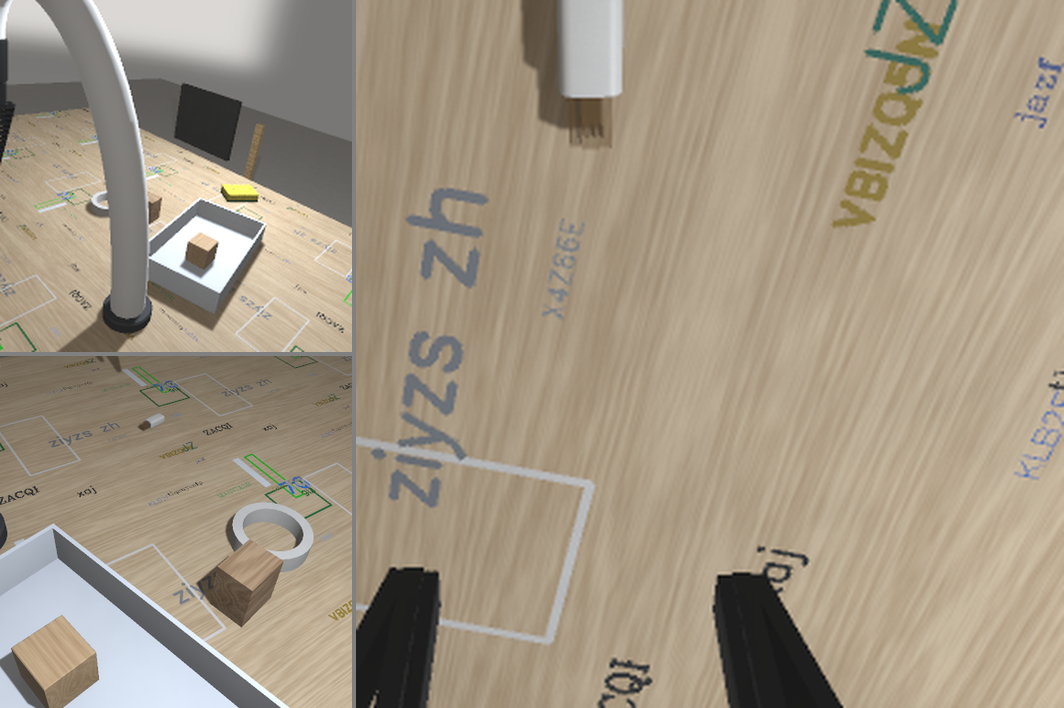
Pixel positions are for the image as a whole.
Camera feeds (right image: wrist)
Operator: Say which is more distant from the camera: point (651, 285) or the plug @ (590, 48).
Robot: point (651, 285)
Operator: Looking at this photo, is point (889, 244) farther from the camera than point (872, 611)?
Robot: nope
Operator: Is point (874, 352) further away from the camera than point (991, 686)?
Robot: nope
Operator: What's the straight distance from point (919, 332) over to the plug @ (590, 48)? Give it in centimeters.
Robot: 13.6 cm
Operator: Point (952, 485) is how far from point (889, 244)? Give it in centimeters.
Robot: 9.4 cm
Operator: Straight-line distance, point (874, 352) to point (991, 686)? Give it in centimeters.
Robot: 15.9 cm
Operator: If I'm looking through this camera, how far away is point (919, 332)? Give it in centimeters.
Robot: 32.3 cm
